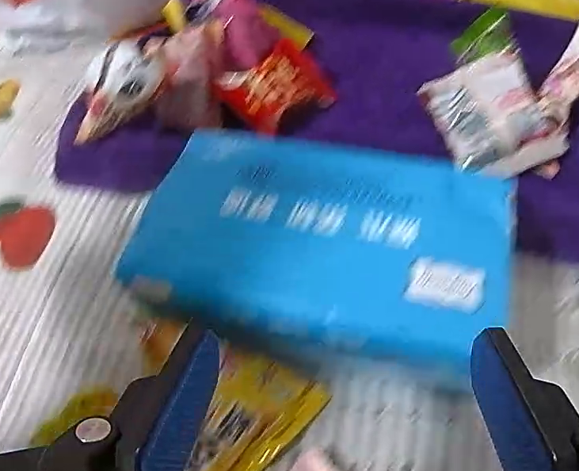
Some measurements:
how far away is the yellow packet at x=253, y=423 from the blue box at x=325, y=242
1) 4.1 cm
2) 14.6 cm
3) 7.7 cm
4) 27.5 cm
3)
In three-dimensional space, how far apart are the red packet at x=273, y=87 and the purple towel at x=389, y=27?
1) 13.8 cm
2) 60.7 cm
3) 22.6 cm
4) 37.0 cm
1)
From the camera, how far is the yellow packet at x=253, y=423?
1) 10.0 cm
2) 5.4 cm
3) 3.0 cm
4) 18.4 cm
4)
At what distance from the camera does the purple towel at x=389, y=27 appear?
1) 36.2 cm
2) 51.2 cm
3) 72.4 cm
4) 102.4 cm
1)
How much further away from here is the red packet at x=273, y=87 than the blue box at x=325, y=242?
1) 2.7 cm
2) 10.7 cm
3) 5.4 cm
2)
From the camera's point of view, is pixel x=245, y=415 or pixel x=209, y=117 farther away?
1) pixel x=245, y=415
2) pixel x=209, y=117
2)
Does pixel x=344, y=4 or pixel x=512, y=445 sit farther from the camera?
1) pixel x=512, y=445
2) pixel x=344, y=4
2)
